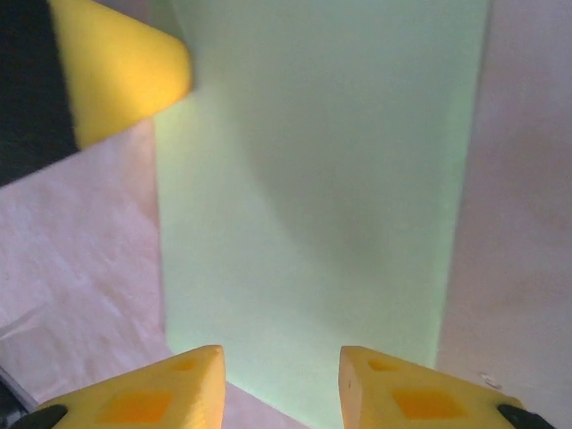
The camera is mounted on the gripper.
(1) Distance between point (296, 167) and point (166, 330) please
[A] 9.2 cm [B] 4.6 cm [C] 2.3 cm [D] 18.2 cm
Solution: A
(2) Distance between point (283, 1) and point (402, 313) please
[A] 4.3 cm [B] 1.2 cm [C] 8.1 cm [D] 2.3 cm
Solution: C
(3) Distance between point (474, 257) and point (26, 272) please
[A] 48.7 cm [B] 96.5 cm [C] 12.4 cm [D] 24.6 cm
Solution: D
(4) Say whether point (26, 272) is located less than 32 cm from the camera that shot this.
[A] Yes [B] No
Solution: A
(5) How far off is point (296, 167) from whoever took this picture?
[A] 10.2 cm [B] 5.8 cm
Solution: A
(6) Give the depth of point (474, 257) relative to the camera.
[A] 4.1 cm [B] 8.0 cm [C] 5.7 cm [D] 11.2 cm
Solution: B
